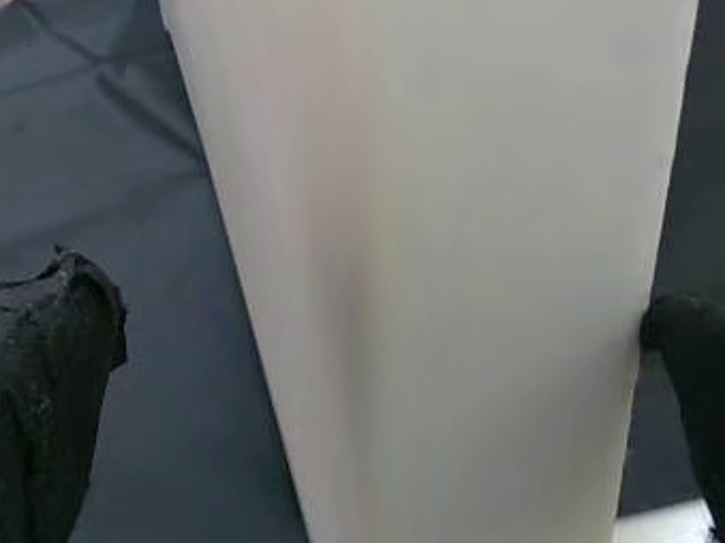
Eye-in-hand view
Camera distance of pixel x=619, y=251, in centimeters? ~9.5 cm
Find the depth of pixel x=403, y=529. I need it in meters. ~0.113 m
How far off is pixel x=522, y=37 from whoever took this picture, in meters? ~0.081 m
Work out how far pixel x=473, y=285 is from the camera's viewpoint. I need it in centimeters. ~9.4 cm
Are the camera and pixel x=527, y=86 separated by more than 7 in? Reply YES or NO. NO
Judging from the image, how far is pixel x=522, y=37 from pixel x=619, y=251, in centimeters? ~2.7 cm
